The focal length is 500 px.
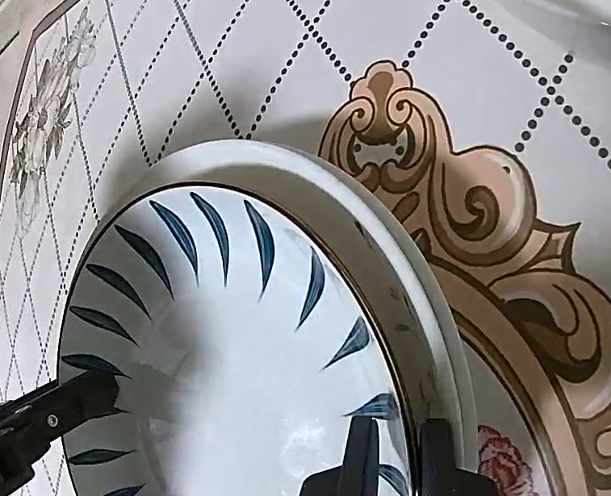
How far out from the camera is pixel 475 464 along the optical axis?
11.8 cm

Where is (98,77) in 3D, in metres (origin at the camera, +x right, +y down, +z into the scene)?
(-0.156, -0.127, 0.331)

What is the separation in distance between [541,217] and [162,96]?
218mm

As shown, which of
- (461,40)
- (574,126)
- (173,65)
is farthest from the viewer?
(173,65)

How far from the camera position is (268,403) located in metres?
0.165

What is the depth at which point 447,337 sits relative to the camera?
12.0cm

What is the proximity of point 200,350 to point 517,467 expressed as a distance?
123 mm

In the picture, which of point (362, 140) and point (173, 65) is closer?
point (362, 140)

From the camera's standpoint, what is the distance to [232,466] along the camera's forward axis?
0.173 metres

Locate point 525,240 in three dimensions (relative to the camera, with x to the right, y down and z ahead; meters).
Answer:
(0.070, -0.003, 0.150)

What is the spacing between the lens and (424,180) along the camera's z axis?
0.569 ft

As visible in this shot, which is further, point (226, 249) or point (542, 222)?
point (226, 249)

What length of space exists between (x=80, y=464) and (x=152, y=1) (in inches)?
11.30

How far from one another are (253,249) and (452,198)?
0.069 metres

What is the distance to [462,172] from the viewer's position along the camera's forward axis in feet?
0.542

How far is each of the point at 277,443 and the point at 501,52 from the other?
16.0cm

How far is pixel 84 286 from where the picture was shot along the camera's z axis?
0.198 meters

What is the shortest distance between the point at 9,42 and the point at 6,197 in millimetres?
258

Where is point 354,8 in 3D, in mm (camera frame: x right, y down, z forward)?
(18, -107, 204)

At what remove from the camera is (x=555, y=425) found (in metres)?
0.135

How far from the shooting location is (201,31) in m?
0.265

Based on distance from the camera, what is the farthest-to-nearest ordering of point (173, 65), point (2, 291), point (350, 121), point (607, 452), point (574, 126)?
point (2, 291), point (173, 65), point (350, 121), point (574, 126), point (607, 452)

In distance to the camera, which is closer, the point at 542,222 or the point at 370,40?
the point at 542,222
